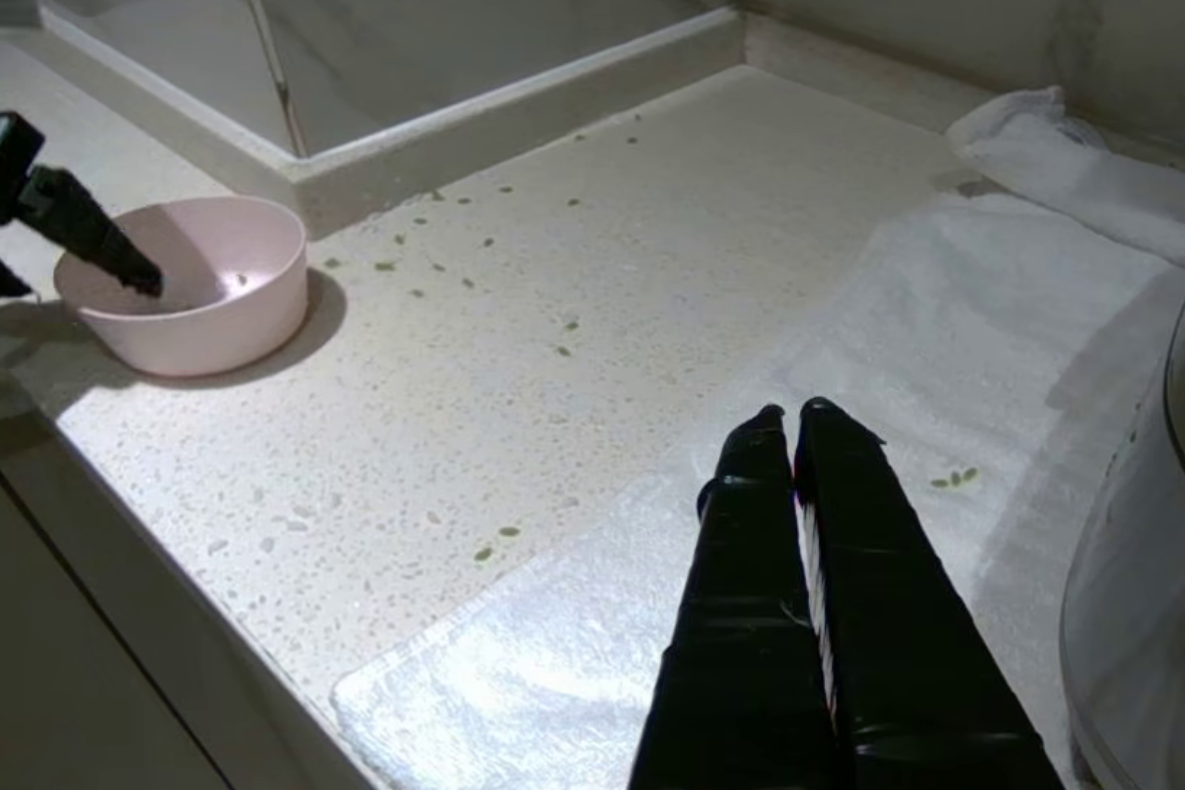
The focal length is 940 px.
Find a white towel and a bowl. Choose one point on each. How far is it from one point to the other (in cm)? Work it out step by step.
White towel: at (986, 337), depth ≈ 51.2 cm
Bowl: at (226, 243), depth ≈ 54.2 cm
Gap in the image plane ≈ 43.5 cm
Depth gap = 54.2 - 51.2 = 3.0 cm
Total distance = sqrt(gap in the image plane^2 + depth gap^2) = sqrt(43.5^2 + 3.0^2) = 43.6 cm
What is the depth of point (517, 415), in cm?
47.1
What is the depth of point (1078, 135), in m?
0.62
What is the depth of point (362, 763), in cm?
33.5
